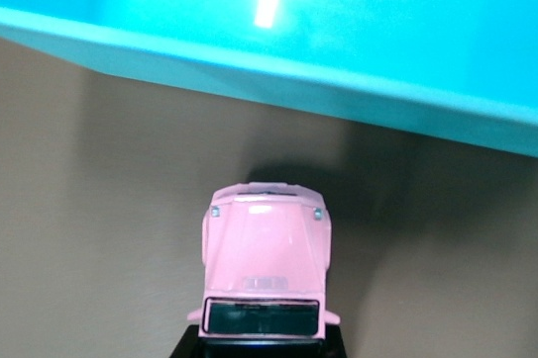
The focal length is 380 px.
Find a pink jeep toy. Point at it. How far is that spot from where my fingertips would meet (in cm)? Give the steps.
Where the fingertips would meet: at (265, 346), depth ≈ 16.4 cm
Pink jeep toy: at (265, 229), depth ≈ 14.5 cm
Ahead = object depth - fingertip depth = 14.5 - 16.4 = -1.9 cm
Right of the fingertips ≈ 0.1 cm
Down from the fingertips ≈ -5.1 cm
Straight-line distance = √(ahead² + right² + down²) = √((-1.9)² + 0.1² + (-5.1)²) = 5.4 cm
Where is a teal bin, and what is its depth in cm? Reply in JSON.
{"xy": [481, 56], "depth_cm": 18.5}
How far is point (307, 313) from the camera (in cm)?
13.8
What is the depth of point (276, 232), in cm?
14.5
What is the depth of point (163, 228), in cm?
19.5
